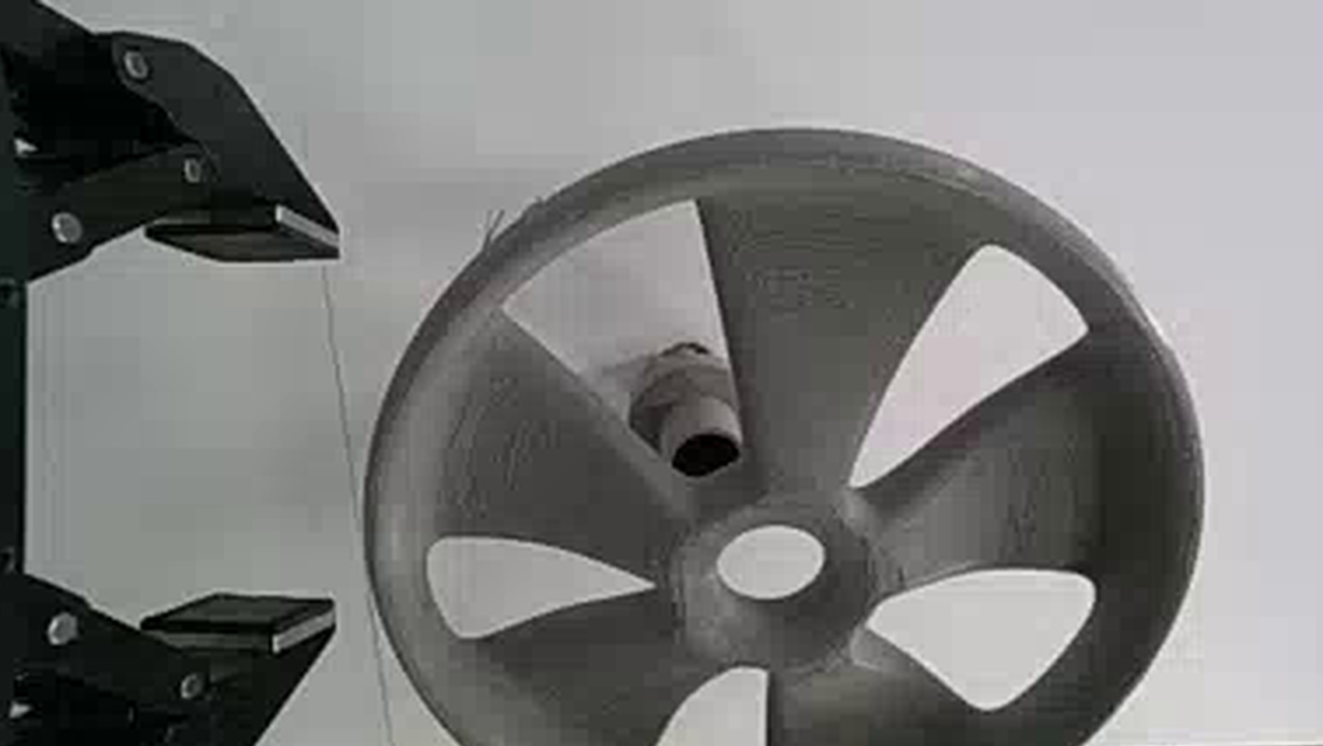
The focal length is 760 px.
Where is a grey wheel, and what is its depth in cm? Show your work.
Location: (1051, 485)
Endpoints: (369, 485), (1198, 485)
Size in the image = 1198 - 369 = 829 px
True size: about 26.9 cm
Depth = focal length * true size / size in the image = 760 * 26.9 / 829 = 24.7 cm
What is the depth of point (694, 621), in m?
0.27
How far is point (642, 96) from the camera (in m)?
0.38
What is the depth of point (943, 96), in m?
0.39
